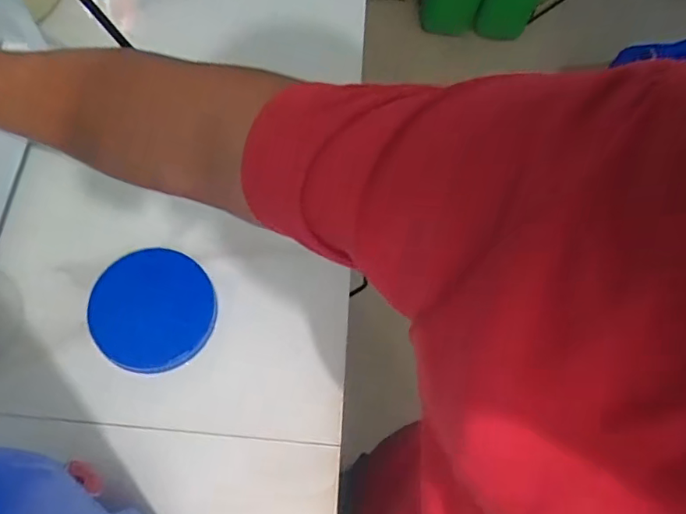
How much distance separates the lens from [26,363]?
47.4 centimetres

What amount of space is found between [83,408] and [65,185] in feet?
0.723

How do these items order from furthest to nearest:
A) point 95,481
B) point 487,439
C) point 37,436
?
point 37,436 > point 95,481 > point 487,439

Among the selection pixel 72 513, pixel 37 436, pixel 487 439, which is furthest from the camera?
pixel 37 436

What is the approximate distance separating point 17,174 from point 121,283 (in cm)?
15.9

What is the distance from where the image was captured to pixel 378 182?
0.829 feet

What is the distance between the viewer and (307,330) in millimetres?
501

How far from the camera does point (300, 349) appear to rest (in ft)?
1.631

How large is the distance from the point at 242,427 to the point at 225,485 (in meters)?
0.050

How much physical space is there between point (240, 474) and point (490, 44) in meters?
2.030

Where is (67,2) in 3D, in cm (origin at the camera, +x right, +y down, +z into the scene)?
(-37.8, -35.0, 70.0)

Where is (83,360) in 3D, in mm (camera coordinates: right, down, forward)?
(-244, 98, 480)

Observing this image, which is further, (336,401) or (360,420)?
(360,420)

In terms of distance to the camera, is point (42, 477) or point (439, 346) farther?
point (42, 477)

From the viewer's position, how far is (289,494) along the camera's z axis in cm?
45.3

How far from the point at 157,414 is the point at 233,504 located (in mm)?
104

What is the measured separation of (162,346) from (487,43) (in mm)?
1952

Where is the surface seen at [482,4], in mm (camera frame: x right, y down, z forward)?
(473, -861, 1843)

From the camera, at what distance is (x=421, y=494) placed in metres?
0.382

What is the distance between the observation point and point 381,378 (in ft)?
3.130

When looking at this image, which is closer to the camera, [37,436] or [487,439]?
[487,439]

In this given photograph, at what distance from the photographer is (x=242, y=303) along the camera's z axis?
0.512 metres

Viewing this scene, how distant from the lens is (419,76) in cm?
213.3
